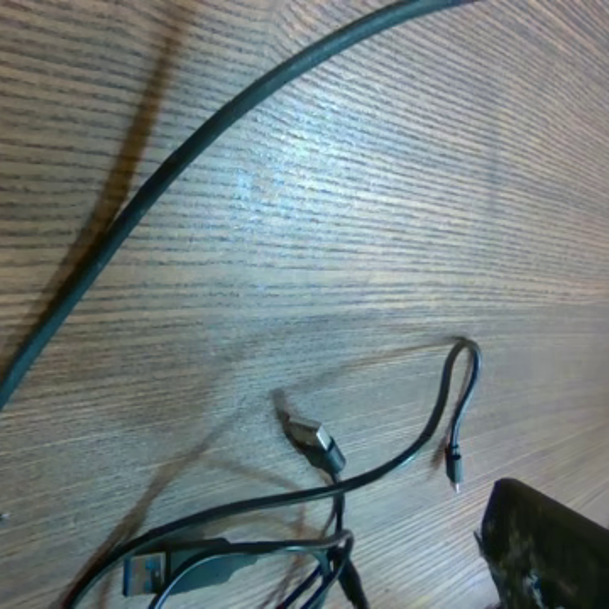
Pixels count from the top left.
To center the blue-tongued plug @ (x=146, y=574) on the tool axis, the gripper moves 0.026m to the left and 0.078m down.
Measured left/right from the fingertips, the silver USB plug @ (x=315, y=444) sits 0.030m to the right.
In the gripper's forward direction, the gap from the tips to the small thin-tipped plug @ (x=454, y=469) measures 0.157m.
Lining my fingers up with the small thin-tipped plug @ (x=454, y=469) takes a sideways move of 0.121m to the right.
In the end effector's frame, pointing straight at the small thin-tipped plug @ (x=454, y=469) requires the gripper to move down.
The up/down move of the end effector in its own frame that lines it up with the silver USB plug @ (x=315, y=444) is 0.056m down.
